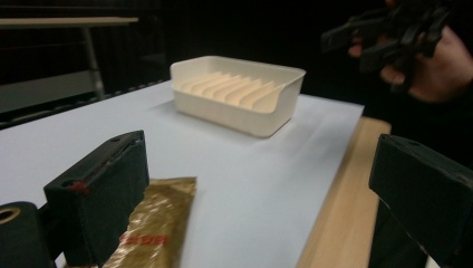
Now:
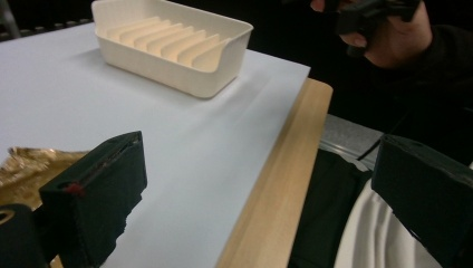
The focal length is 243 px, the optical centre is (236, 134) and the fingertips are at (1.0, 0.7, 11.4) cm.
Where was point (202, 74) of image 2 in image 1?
[261, 115]
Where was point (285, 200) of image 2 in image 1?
[351, 232]
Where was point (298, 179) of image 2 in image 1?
[363, 211]
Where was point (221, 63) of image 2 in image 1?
[278, 104]
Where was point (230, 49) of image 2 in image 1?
[285, 93]
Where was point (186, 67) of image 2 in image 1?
[247, 110]
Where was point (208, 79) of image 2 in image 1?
[266, 119]
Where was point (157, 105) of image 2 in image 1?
[221, 143]
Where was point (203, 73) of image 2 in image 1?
[262, 113]
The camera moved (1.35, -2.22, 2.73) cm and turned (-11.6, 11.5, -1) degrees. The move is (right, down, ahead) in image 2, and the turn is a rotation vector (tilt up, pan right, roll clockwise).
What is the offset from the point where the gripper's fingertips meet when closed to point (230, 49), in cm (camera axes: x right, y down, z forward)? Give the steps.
Same point in image 1: (285, 93)
Lens distortion: small
Corrected for the turn = (285, 93) rotated by (11.6, -11.5, 1) degrees = (238, 42)
Parallax in x = 238 − 230 = 8 px, too small to triangulate
Depth ≈ 34.9 cm
Right of the camera = (x − centre x) × depth ÷ focal length = (230 − 236) × 34.9 ÷ 243 = -0.9 cm
Down from the camera = (y − centre y) × depth ÷ focal length = (49 − 134) × 34.9 ÷ 243 = -12.2 cm
From the fingertips = (right, down, depth) − fingertips = (-0.9, -12.2, 34.9) − (1.0, 0.7, 11.4) = (-1.9, -12.9, 23.5) cm
Between the fingers? no
